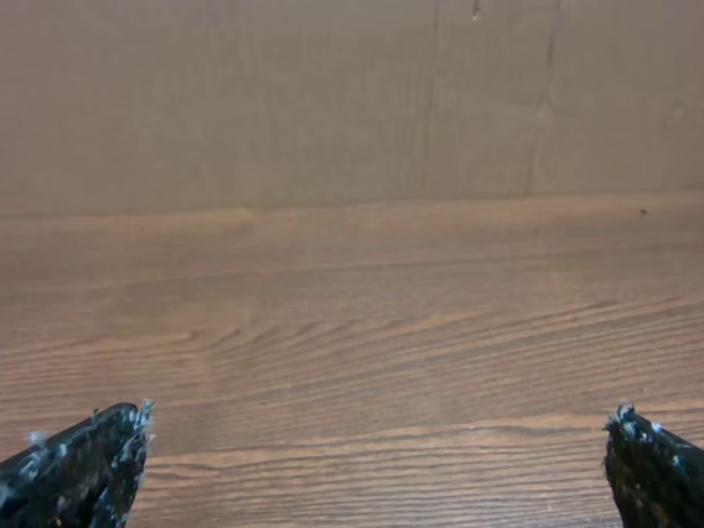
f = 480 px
The z-distance from the camera to the spot at <390, 414> is thirty-one centimetres.
From the camera's viewpoint, the closer of the spot at <519, 198> and the spot at <235, 431> is the spot at <235, 431>.
From the viewpoint of this photo, the spot at <365, 288> is forty-five centimetres away.
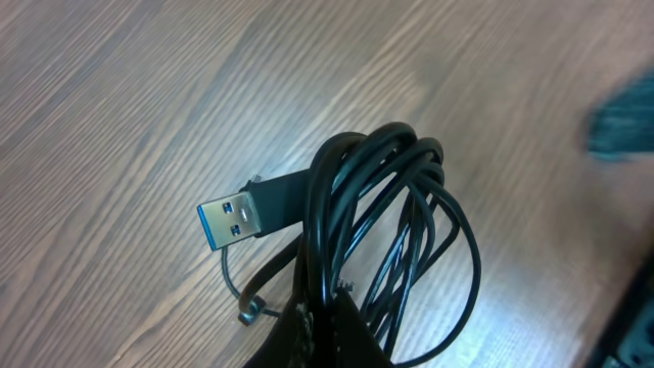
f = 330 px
The z-distance from the camera to the spot at <314, 230> is nine centimetres.
From the camera's viewpoint, the closer of the spot at <336, 43> and the spot at <376, 142> is the spot at <376, 142>.
From the viewpoint of this photo, the spot at <187, 103> is thirty-three centimetres away.
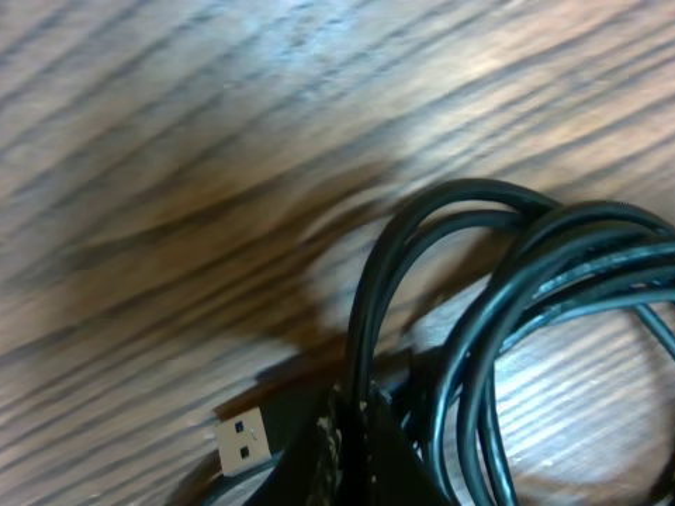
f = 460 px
The z-distance from the camera to the spot at <554, 302> is ten centimetres.
From the viewpoint of this photo, the spot at <184, 472> is twelve centimetres away.
